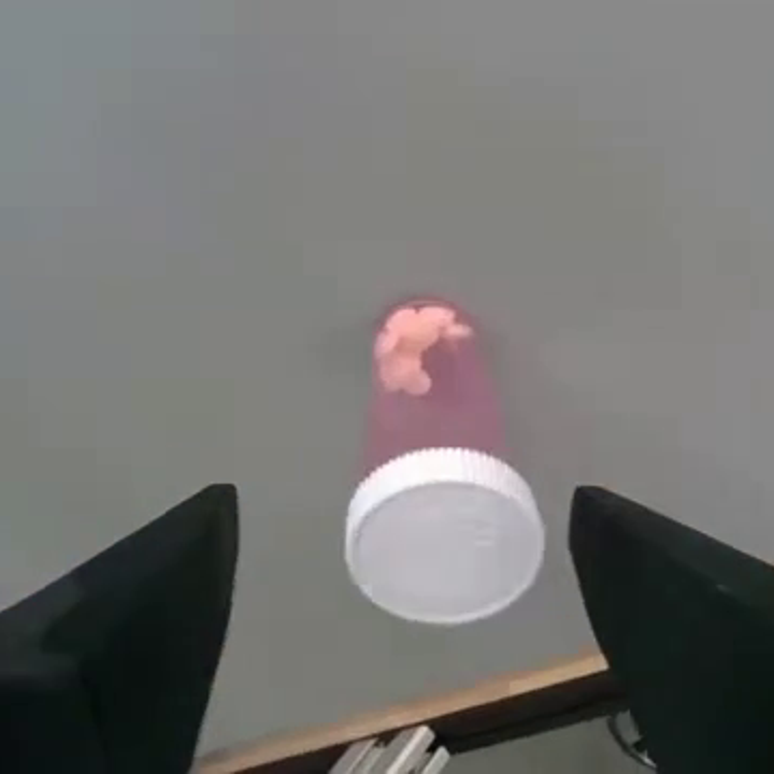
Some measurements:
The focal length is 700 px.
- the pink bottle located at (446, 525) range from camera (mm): 87
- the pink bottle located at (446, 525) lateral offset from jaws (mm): right 3
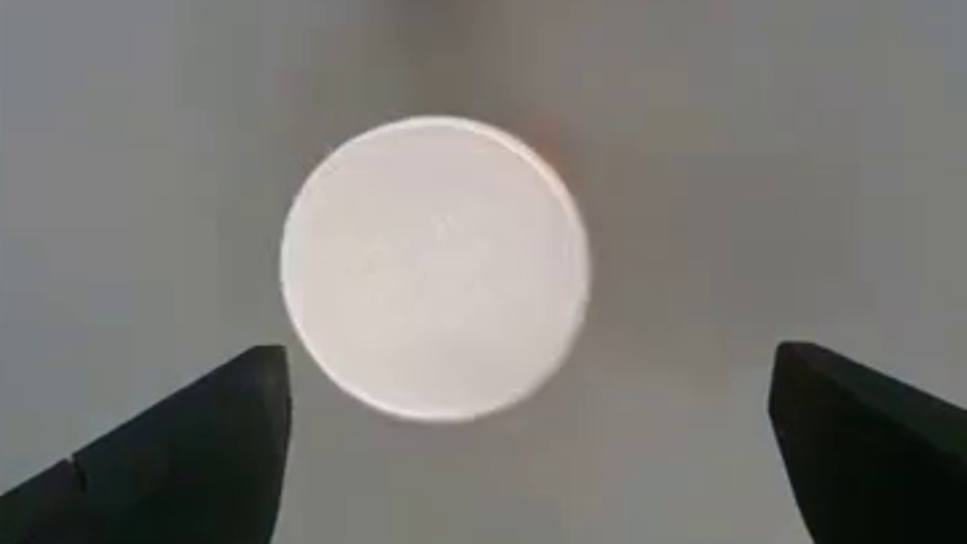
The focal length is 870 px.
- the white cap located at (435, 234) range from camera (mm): 124
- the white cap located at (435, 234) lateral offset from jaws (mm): left 16
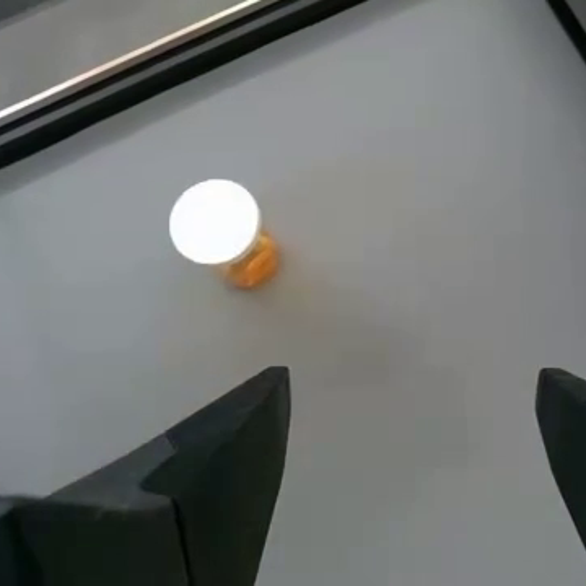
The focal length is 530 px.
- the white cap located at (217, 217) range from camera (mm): 261
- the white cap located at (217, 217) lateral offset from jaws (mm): left 85
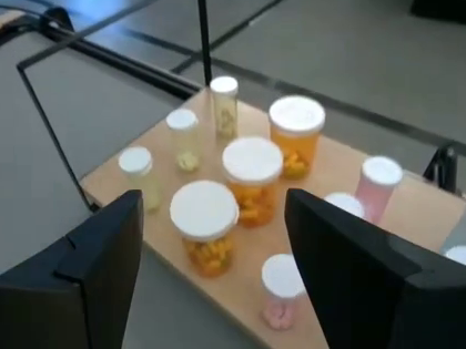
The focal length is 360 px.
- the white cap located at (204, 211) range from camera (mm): 237
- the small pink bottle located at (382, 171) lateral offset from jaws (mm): right 123
